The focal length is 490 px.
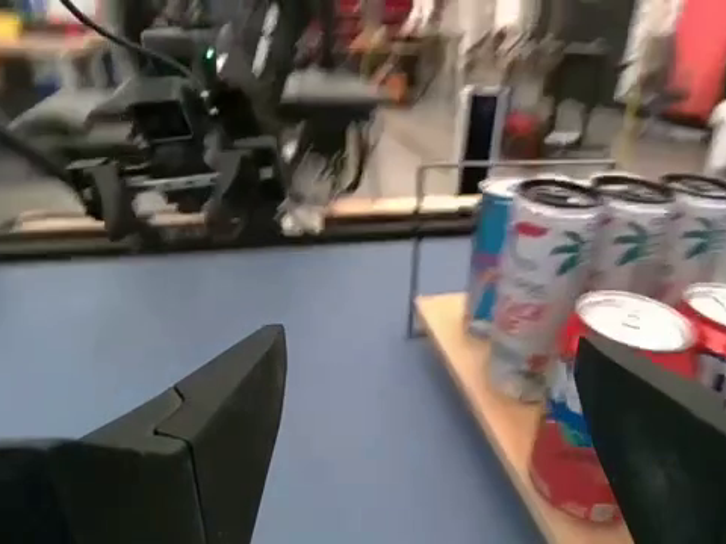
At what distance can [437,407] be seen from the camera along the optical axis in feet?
1.366

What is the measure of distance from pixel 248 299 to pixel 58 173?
273 mm

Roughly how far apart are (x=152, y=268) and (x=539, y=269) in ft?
1.632

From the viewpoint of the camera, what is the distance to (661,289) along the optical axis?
0.344 m

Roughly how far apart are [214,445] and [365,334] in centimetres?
44.4

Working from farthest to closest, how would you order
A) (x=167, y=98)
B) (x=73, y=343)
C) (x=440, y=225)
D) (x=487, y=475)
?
(x=440, y=225) → (x=73, y=343) → (x=167, y=98) → (x=487, y=475)

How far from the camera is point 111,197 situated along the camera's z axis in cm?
42.3

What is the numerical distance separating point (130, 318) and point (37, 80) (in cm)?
247.5

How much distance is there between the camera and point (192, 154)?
17.77 inches

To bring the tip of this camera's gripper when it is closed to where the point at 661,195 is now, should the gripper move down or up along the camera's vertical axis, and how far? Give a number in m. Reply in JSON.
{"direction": "up", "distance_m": 0.071}

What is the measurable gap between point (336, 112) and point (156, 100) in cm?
72.7

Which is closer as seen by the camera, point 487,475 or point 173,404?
point 173,404

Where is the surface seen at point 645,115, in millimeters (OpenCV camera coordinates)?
(2930, -1628, 4892)

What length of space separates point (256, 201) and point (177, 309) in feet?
0.567

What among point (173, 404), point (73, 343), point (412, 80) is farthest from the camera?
point (412, 80)

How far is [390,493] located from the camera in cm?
33.6

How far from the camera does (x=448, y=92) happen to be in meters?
5.010

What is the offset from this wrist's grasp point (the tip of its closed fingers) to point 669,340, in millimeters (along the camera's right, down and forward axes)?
(132, 14, 120)

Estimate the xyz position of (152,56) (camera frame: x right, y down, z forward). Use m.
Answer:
(-0.195, -0.200, 0.465)

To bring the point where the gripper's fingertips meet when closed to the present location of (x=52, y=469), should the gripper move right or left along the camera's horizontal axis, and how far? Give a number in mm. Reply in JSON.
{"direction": "left", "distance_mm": 42}

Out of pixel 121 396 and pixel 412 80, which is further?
pixel 412 80

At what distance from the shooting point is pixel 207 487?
2.66 inches

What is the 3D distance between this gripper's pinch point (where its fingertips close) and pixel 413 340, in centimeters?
40.1

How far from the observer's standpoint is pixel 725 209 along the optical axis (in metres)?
0.319

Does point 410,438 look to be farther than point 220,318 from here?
No

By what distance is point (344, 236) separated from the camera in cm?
71.3

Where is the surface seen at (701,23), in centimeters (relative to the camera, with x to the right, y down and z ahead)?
(328.1, -241.9, 452.9)
